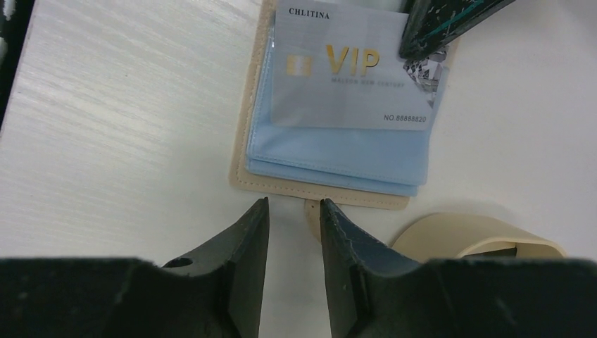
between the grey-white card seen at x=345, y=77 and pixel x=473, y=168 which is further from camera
pixel x=473, y=168
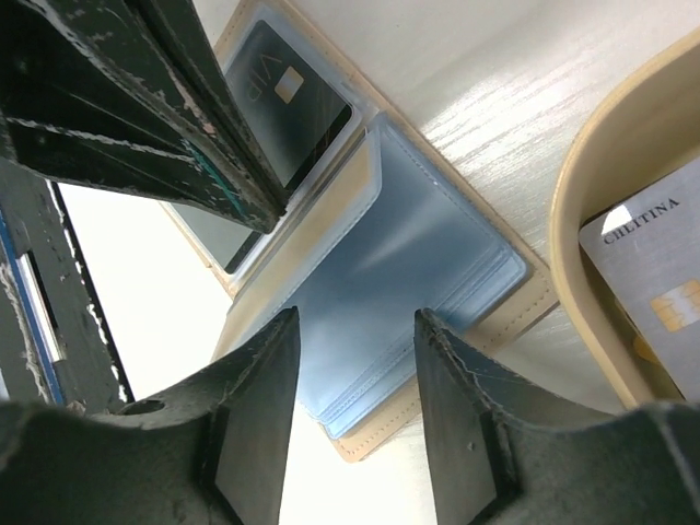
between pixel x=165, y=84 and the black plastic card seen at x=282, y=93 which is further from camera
the black plastic card seen at x=282, y=93
